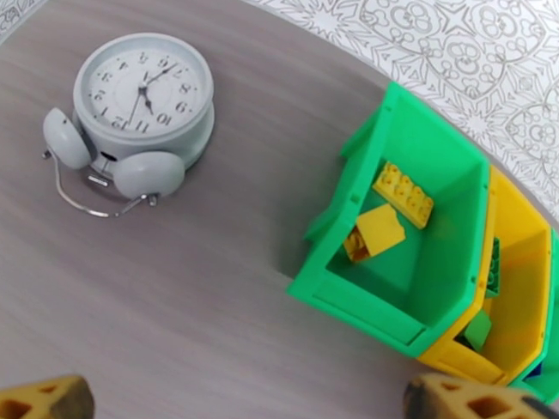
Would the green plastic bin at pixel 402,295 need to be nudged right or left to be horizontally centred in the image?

Left

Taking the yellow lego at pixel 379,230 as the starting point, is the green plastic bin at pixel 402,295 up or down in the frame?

Down

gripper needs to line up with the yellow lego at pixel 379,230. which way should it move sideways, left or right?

Right

